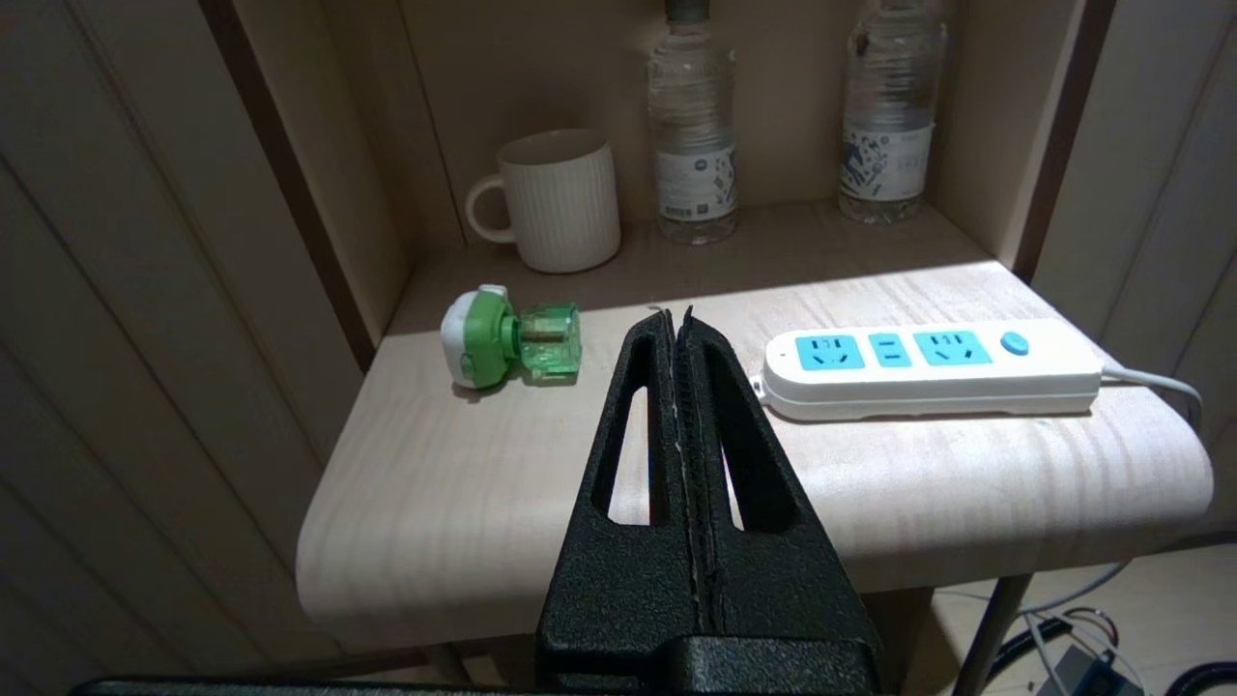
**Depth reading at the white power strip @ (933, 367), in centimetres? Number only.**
33.6

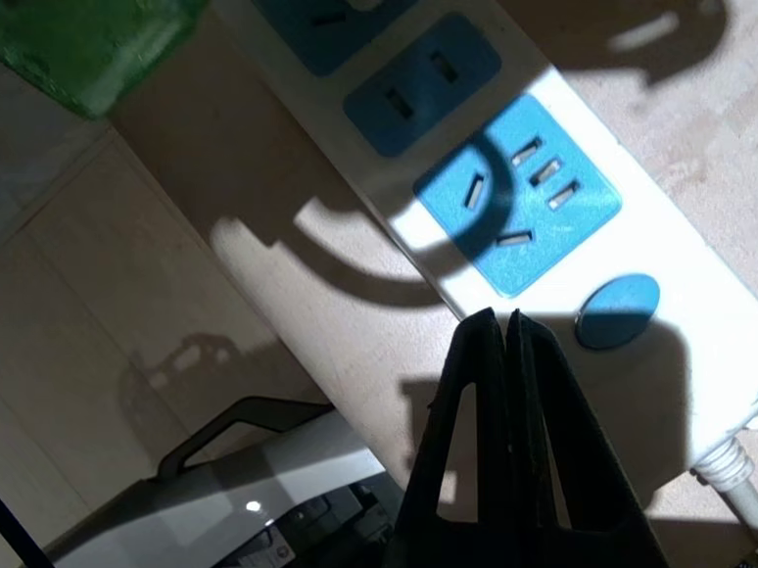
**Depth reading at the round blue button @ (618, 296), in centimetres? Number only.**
13.4

